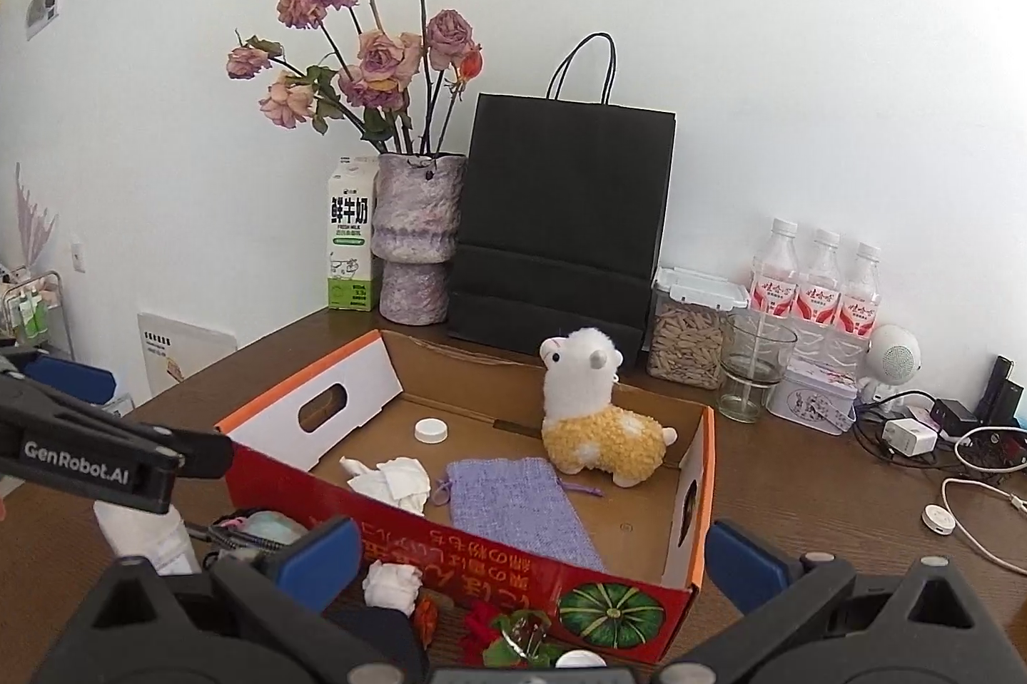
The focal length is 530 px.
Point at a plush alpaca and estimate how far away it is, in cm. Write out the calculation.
Location: (587, 430)
Opposite edges: (541, 345), (639, 482)
Apparent size = sqrt((639 - 541)^2 + (482 - 345)^2) = 168 px
True size ≈ 14.0 cm
Distance = focal length * true size / apparent size = 530 * 14.0 / 168 = 44.2 cm
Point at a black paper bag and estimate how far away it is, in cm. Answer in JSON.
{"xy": [567, 185], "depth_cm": 60.0}
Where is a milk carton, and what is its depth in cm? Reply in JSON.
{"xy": [352, 279], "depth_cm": 75.6}
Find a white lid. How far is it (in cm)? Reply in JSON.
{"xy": [685, 285], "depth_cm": 61.1}
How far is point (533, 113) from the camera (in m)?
0.582
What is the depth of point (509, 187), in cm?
62.2
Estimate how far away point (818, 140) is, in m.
0.568
